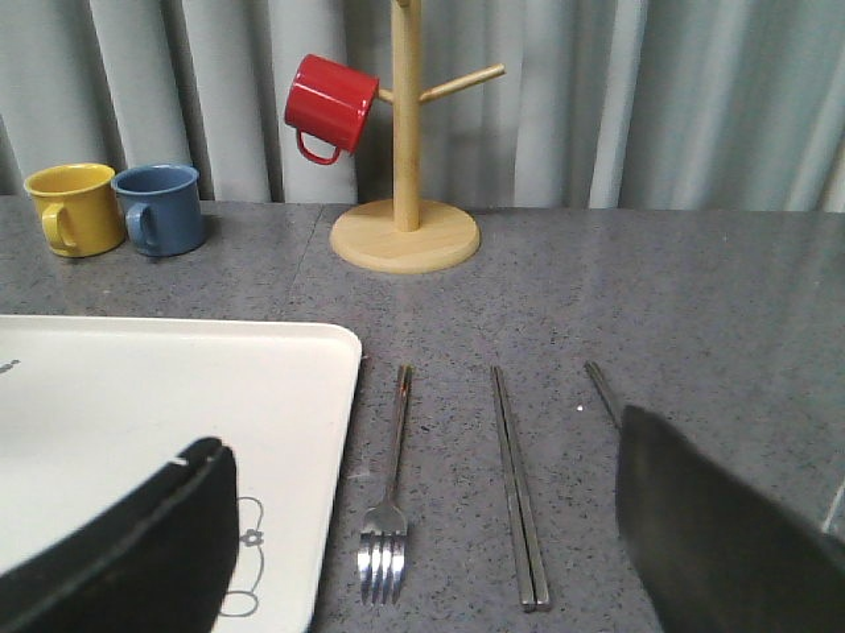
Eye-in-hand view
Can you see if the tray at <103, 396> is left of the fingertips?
Yep
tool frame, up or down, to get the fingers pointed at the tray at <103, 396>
Down
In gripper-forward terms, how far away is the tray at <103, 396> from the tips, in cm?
Around 28.6cm
